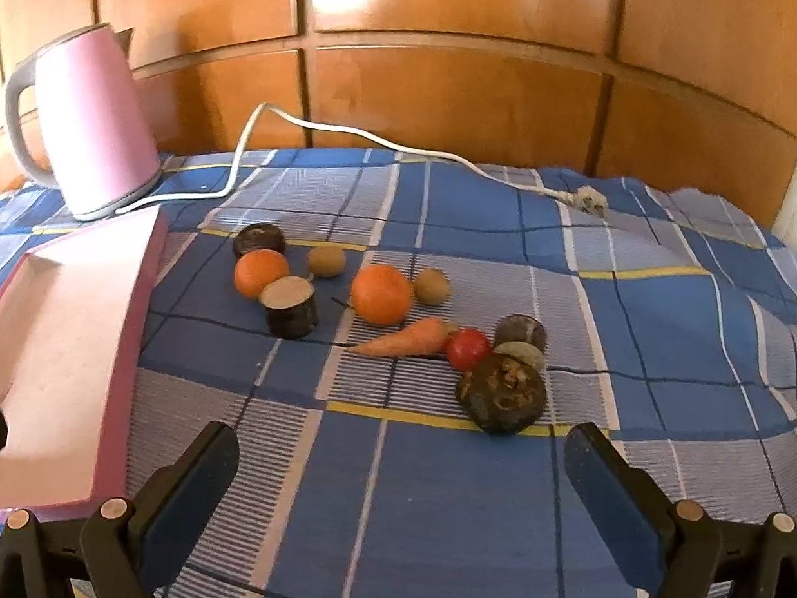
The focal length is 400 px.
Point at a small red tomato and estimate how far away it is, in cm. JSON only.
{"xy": [468, 344], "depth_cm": 22.4}
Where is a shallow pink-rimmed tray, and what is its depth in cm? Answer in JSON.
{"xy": [85, 335], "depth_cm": 23.1}
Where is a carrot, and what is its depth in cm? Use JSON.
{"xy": [421, 338], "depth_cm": 23.3}
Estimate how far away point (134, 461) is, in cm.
16.8
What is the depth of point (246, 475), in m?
0.174
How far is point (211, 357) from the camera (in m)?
0.231
